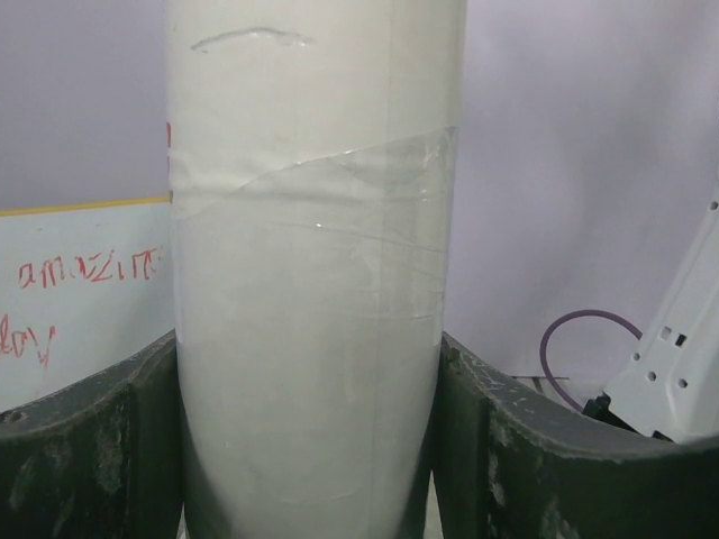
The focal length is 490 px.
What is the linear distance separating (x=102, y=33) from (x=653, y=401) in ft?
2.183

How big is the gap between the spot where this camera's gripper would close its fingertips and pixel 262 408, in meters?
0.059

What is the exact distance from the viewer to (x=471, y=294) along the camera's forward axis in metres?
0.632

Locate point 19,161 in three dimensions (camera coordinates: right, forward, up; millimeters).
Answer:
(-456, 624, 146)

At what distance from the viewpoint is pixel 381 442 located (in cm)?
9.8

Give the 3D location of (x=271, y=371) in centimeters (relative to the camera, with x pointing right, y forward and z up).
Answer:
(-1.6, 8.9, -1.9)

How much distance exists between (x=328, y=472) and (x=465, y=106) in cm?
52.9

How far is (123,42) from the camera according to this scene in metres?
0.564

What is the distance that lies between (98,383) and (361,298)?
2.10 inches

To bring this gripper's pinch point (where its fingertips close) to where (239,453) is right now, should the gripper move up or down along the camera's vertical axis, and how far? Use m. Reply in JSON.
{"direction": "down", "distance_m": 0.018}

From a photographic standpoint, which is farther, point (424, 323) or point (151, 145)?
point (151, 145)

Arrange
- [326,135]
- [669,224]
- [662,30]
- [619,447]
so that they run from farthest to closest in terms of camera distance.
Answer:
[669,224] → [662,30] → [326,135] → [619,447]

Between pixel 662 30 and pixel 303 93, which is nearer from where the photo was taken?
pixel 303 93

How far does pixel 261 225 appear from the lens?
0.268ft

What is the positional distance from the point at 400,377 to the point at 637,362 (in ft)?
1.021

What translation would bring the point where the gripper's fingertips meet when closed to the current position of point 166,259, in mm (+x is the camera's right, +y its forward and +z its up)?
(-225, 440, 30)

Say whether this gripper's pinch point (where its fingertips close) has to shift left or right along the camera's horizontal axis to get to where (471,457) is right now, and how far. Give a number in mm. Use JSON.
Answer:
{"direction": "right", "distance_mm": 34}

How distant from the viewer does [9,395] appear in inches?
19.59

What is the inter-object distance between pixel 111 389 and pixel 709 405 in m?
0.355

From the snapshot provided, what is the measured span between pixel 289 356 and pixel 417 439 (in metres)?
0.038

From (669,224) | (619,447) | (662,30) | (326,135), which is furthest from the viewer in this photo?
(669,224)

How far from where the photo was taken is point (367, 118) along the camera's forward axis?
0.260 feet

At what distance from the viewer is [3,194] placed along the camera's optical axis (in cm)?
64.3

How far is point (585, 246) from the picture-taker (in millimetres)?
601

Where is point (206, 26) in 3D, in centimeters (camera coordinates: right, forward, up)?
(-2.5, 7.7, 3.9)

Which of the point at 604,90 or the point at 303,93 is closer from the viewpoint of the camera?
the point at 303,93

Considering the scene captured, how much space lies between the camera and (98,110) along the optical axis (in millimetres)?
593
